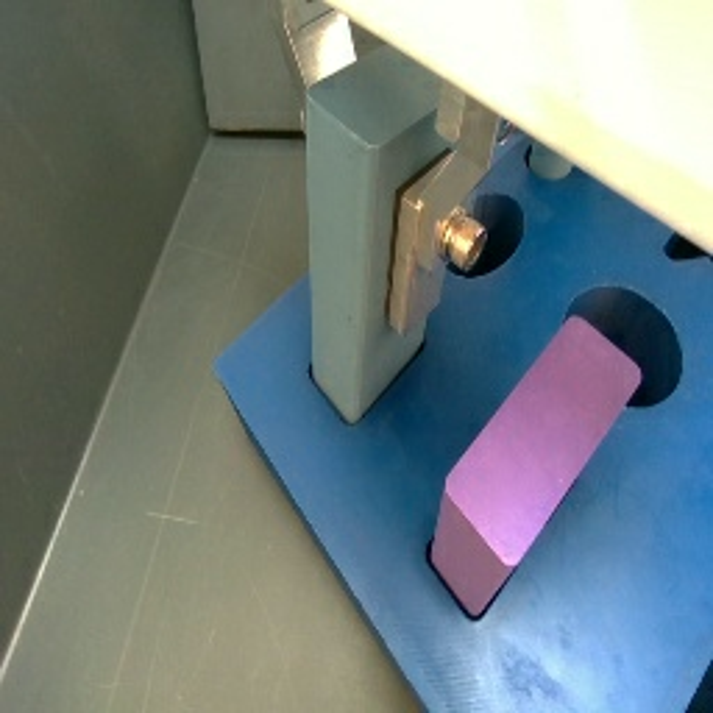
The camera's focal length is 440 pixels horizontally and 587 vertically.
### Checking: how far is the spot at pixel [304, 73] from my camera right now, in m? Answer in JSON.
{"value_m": 0.13}

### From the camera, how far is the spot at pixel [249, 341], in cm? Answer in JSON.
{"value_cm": 20}

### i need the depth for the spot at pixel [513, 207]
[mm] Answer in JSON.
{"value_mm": 224}

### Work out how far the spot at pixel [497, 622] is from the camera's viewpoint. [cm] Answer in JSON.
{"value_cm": 14}

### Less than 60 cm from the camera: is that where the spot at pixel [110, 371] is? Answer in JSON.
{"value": true}

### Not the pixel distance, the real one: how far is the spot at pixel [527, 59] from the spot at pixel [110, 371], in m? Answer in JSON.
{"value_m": 0.25}

